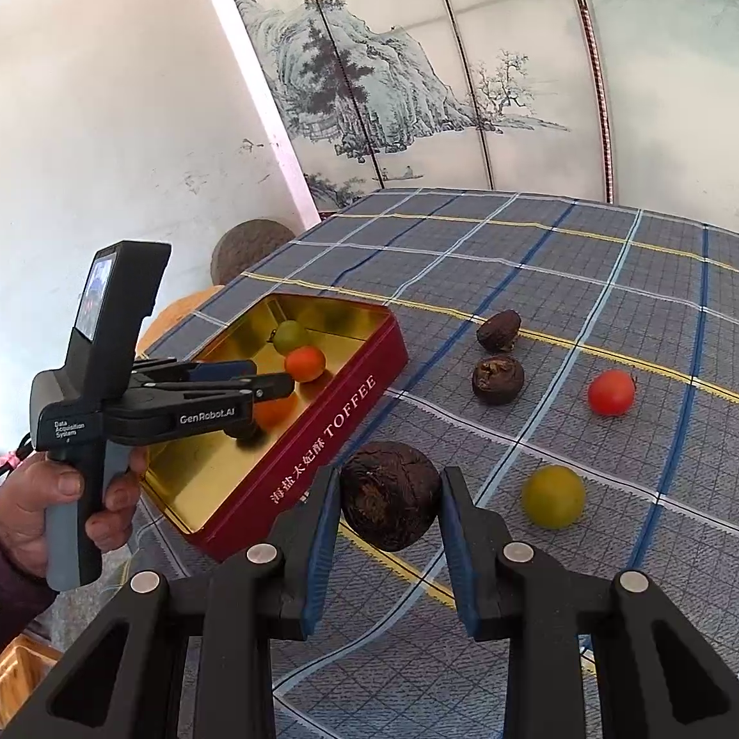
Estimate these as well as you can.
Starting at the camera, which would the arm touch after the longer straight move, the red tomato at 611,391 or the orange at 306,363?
The orange.
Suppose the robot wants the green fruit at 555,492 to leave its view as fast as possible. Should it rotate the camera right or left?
Left.
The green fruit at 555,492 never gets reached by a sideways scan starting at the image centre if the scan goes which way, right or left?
Left.
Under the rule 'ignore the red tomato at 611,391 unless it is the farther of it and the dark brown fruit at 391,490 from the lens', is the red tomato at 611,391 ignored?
No.
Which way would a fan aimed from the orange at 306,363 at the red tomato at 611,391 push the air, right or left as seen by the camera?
Right.
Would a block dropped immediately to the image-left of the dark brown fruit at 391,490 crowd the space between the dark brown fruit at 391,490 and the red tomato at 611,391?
No.
